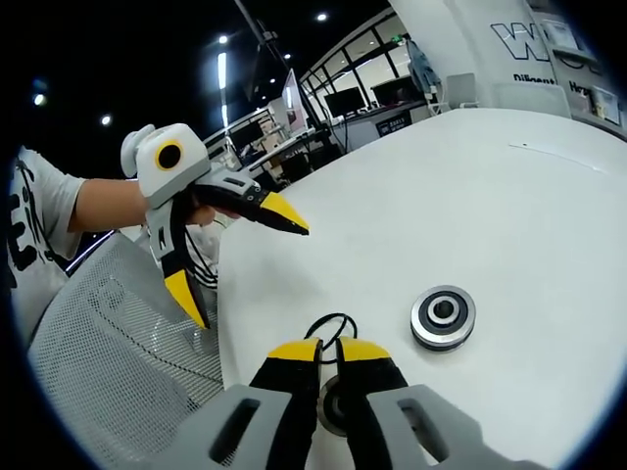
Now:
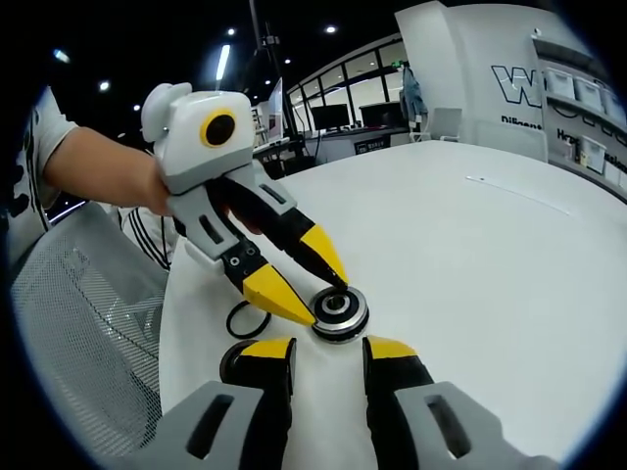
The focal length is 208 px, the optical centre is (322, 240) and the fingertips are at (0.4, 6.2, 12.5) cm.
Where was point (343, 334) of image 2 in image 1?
[451, 345]
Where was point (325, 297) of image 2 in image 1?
[430, 302]
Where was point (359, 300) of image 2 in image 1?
[463, 303]
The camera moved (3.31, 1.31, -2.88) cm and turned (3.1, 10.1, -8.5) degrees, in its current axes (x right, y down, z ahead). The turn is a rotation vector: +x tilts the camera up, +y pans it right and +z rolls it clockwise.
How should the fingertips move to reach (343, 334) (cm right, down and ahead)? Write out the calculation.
In image 1: (451, 345)
Lens distortion: too large to triangulate
Depth by eye ≈ 12.4 cm
Right of the camera ≈ 1.4 cm
Down from the camera ≈ 6.1 cm
From the fingertips = (right, down, depth) - fingertips = (1.4, 6.1, 12.4) - (0.4, 6.2, 12.5) = (1.0, -0.1, -0.1) cm
Would closing now pinch that exact spot? yes
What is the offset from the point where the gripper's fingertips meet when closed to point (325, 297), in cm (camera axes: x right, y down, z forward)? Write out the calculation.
In image 1: (430, 302)
Lens distortion: too large to triangulate
Depth by eye ≈ 14.4 cm
Right of the camera ≈ 0.3 cm
Down from the camera ≈ 4.1 cm
From the fingertips = (right, down, depth) - fingertips = (0.3, 4.1, 14.4) - (0.4, 6.2, 12.5) = (-0.1, -2.1, 1.9) cm
Would closing now pinch that exact spot? no
